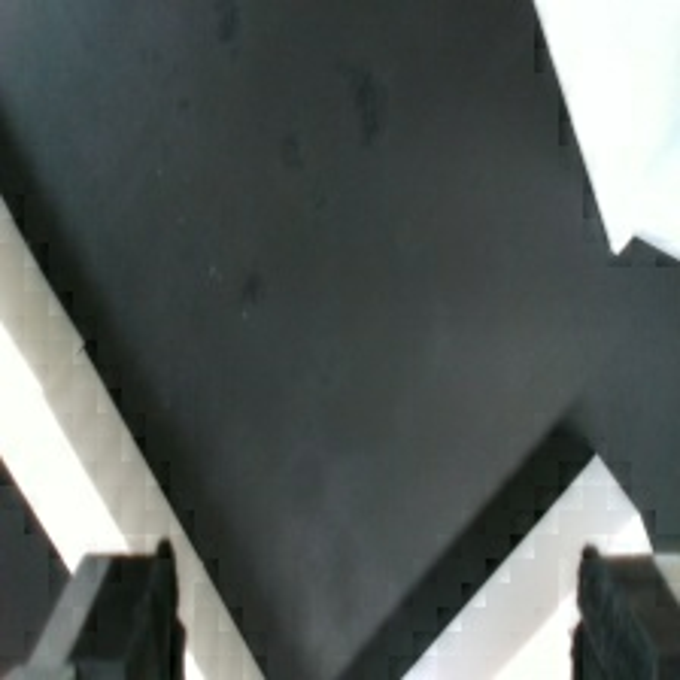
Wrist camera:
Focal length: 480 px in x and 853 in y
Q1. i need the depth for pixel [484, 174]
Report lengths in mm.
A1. Roughly 186 millimeters

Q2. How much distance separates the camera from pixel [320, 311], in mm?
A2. Roughly 192 millimeters

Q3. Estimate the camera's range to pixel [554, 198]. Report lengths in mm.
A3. Roughly 189 millimeters

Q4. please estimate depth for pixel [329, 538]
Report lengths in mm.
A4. Roughly 208 millimeters

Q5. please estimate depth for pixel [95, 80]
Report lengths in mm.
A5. Roughly 174 millimeters

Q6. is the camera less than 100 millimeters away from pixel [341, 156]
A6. No

